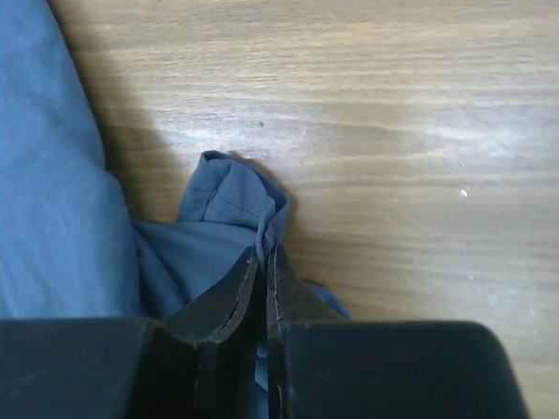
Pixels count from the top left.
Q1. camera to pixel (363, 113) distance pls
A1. Approximately 145 millimeters.

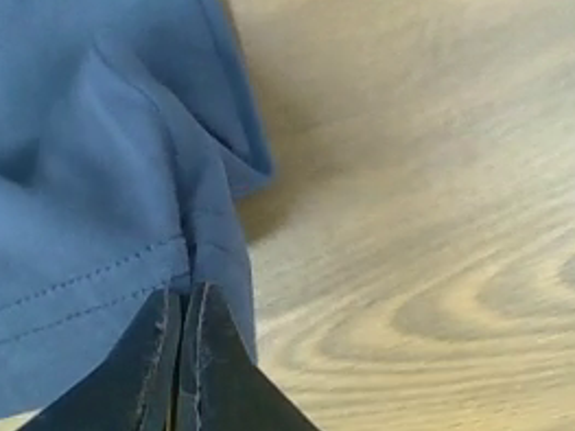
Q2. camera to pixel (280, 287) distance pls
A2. Approximately 219 millimeters.

